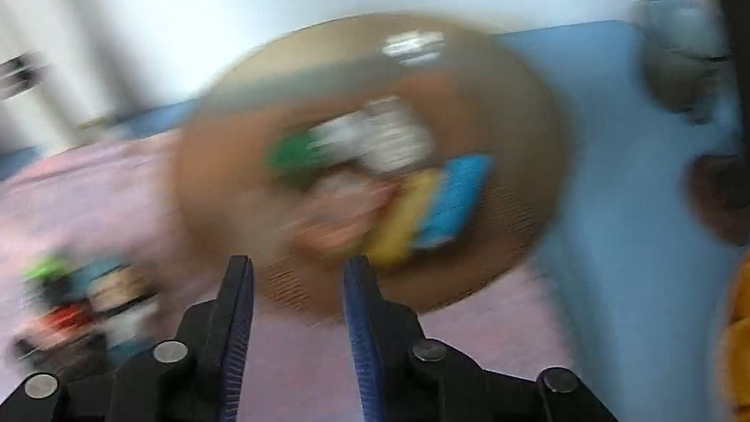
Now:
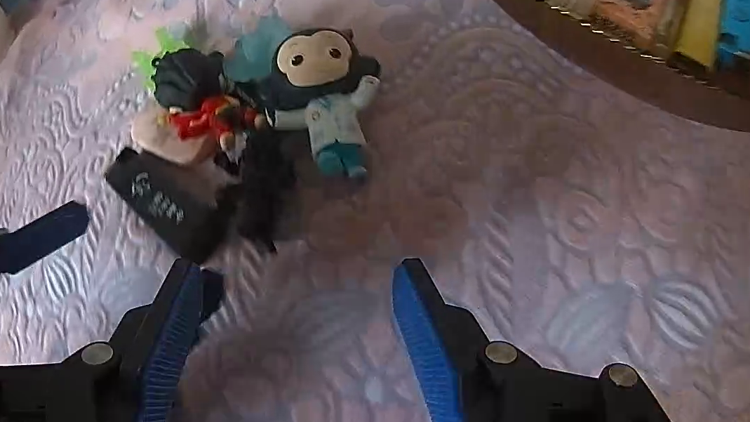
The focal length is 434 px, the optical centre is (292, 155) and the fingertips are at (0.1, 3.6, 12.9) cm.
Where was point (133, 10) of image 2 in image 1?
[20, 230]
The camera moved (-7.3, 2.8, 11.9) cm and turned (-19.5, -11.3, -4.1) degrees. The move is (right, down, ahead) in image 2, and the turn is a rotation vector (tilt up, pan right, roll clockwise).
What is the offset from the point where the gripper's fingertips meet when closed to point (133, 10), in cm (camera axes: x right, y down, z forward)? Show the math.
Same point in image 1: (20, 230)
Lens distortion: too large to triangulate
Depth by eye ≈ 28.2 cm
Right of the camera ≈ -11.3 cm
Down from the camera ≈ -10.3 cm
From the fingertips = (right, down, depth) - fingertips = (-11.3, -10.3, 28.2) - (0.1, 3.6, 12.9) = (-11.4, -13.9, 15.3) cm
If I closed now, would that point be between the fingertips? no
